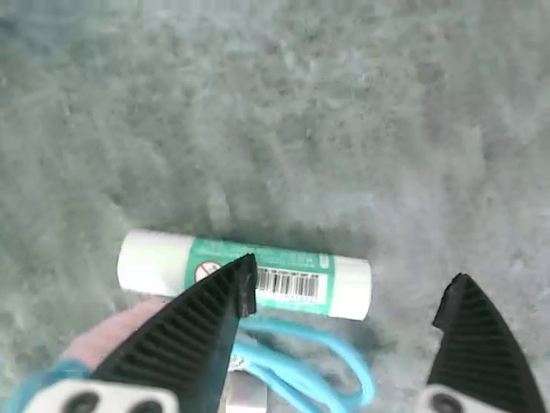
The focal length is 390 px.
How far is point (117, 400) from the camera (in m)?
0.071
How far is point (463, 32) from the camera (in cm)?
10.6
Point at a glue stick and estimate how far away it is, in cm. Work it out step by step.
Location: (159, 262)
Edges: (118, 258), (370, 290)
Size in the image = sqrt((370 - 118)^2 + (290 - 258)^2) = 254 px
Real size ≈ 8.4 cm
Distance from the camera = focal length * real size / size in the image = 390 * 8.4 / 254 = 12.9 cm
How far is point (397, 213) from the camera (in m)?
0.127
